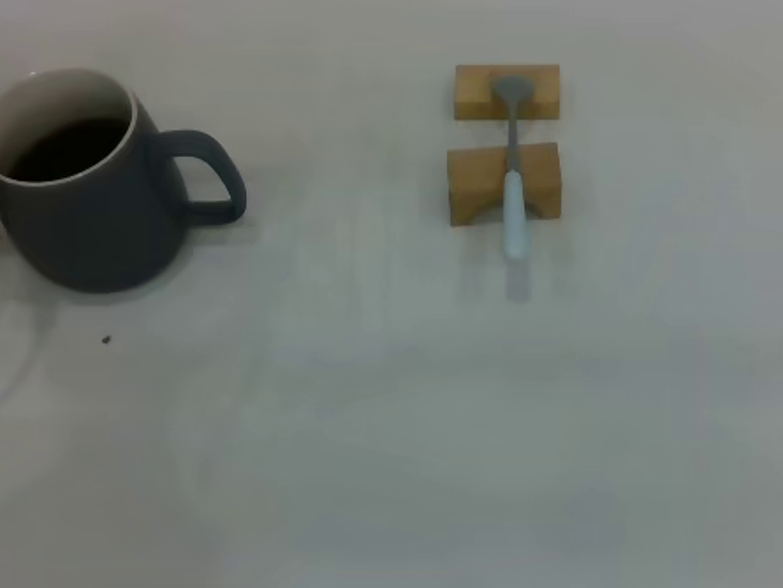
To push the cup off the nearer of the photo's left and right edges, which side of it do I poke, left or right?
right
For a person standing where the camera is and facing the same way, which hand, left or right, is nearer to the cup?
left
